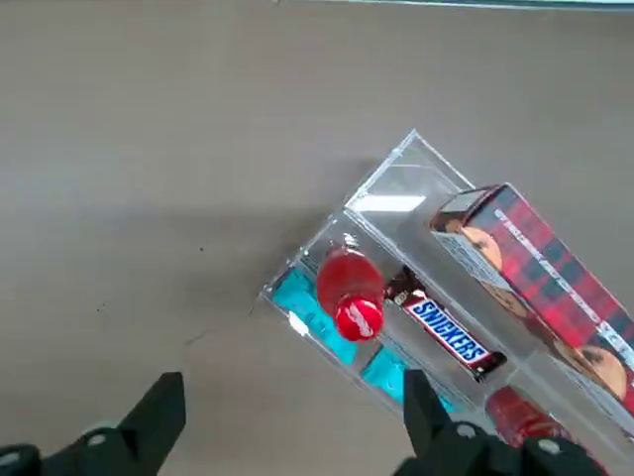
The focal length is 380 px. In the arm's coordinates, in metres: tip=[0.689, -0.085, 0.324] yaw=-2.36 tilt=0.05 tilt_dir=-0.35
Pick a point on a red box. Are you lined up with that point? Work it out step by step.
Red box: pixel (525, 262)
Where the gripper would land: (318, 267)
Offset right in the image ~ 0.136 m
Offset up in the image ~ 0.034 m
Image right, in the arm's axes = (cos(yaw), sin(yaw)) = (cos(-2.36), sin(-2.36)) = (-0.710, -0.704)
Image up, in the arm's axes = (-sin(yaw), cos(yaw)) = (0.704, -0.710)
Move = offset right * image right + offset up * image up = 0.136 * (-0.710, -0.704) + 0.034 * (0.704, -0.710) = (-0.073, -0.120) m
Target = tip + move = (0.689, -0.085) + (-0.073, -0.120) = (0.616, -0.205) m
Length of the move = sqrt((-0.073)**2 + (-0.120)**2) = 0.140 m
Lined up (within 0.02 m)? 0.140 >= 0.02, so no
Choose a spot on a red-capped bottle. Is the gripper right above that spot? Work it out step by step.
Red-capped bottle: pixel (349, 293)
Where the gripper would land: (318, 267)
Offset right in the image ~ 0.025 m
Offset up in the image ~ 0.019 m (measured parallel to the ground, though from here the point appears below the landing spot)
Image right, in the arm's axes = (cos(yaw), sin(yaw)) = (cos(-2.36), sin(-2.36)) = (-0.710, -0.704)
Image up, in the arm's axes = (-sin(yaw), cos(yaw)) = (0.704, -0.710)
Move = offset right * image right + offset up * image up = 0.025 * (-0.710, -0.704) + 0.019 * (0.704, -0.710) = (-0.004, -0.031) m
Target = tip + move = (0.689, -0.085) + (-0.004, -0.031) = (0.685, -0.116) m
Length of the move = sqrt((-0.004)**2 + (-0.031)**2) = 0.031 m
Lined up (within 0.02 m)? 0.031 >= 0.02, so no
